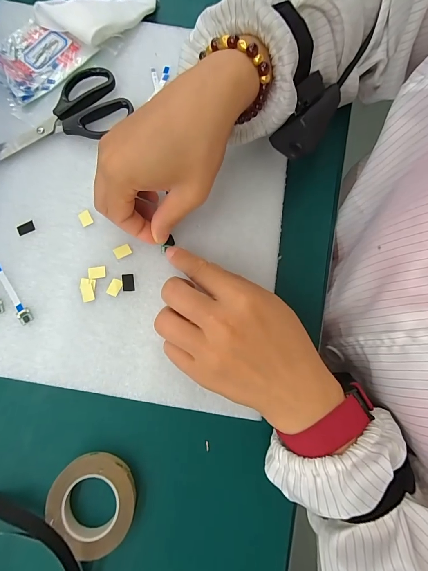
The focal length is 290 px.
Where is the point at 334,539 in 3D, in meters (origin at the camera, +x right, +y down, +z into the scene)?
(0.076, 0.165, 0.210)

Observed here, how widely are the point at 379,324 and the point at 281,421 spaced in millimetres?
99

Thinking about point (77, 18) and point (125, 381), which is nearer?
point (125, 381)

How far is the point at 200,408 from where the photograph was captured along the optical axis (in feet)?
0.774

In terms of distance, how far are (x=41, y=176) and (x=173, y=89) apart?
0.157m

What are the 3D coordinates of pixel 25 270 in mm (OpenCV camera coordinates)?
(-165, -13, 236)

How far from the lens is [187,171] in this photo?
0.618 ft

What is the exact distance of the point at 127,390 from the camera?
0.230 metres

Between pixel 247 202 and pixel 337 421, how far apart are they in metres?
0.186

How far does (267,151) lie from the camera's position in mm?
267

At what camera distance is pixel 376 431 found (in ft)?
0.673

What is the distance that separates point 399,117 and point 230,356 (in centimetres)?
20.6

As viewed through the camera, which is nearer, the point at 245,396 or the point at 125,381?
the point at 245,396

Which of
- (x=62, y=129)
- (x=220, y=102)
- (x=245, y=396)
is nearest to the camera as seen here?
(x=220, y=102)

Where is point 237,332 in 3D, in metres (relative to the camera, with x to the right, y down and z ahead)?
(0.014, 0.030, 0.192)

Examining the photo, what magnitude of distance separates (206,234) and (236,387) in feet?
0.431

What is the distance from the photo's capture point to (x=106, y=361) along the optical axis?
234mm

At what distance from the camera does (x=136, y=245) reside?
25.1cm

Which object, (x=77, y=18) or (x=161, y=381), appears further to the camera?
(x=77, y=18)

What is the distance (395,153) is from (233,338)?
18.8 centimetres

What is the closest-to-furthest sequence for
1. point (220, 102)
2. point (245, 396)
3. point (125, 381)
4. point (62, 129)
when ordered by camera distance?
point (220, 102), point (245, 396), point (125, 381), point (62, 129)

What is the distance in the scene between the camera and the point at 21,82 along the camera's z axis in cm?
25.5

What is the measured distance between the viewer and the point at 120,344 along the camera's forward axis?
238mm
